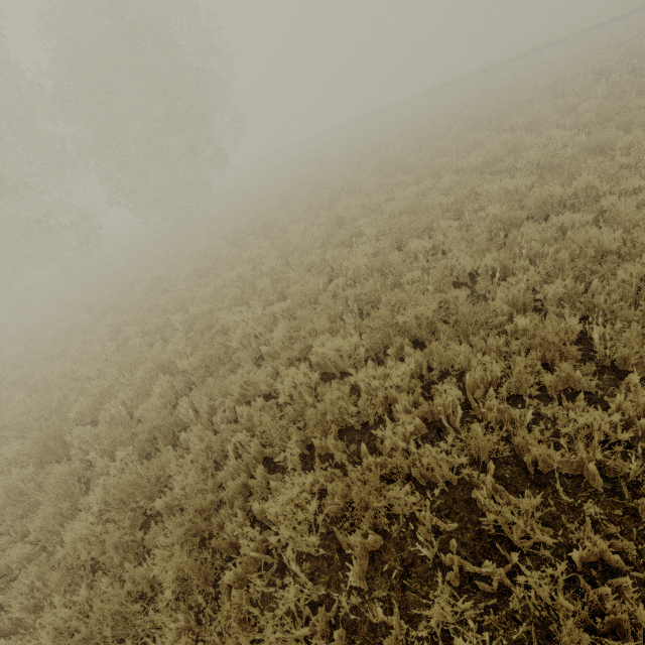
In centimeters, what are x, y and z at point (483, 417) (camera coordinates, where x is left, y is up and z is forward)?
(-179, -106, 358)

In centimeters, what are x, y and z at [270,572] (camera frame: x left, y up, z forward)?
(51, -248, 319)

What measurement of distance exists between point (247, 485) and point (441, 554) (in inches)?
91.0

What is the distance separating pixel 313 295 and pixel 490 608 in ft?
17.5

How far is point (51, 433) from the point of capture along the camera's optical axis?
5.74 m

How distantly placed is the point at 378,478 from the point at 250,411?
7.29 feet

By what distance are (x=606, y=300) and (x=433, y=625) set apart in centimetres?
414

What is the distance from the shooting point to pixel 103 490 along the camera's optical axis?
4.23 m

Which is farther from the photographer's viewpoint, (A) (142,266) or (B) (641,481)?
(A) (142,266)

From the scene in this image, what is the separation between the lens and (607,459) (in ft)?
8.99

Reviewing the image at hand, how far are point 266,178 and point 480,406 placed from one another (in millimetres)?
24489

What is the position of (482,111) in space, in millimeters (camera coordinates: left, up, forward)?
(-7708, 10189, 15562)

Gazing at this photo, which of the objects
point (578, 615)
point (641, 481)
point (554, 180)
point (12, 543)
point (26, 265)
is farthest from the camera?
point (26, 265)

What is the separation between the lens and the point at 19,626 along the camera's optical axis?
3547mm

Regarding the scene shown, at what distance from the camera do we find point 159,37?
1795 centimetres

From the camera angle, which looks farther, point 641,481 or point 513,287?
point 513,287

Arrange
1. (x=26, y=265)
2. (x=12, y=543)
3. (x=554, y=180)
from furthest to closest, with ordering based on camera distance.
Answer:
1. (x=26, y=265)
2. (x=554, y=180)
3. (x=12, y=543)

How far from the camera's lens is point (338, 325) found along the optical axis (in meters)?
5.59

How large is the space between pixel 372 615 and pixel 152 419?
3956mm

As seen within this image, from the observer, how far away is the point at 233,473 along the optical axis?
4012 mm

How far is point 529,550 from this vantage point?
255cm

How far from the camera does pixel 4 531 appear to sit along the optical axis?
185 inches

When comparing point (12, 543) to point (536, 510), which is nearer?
point (536, 510)
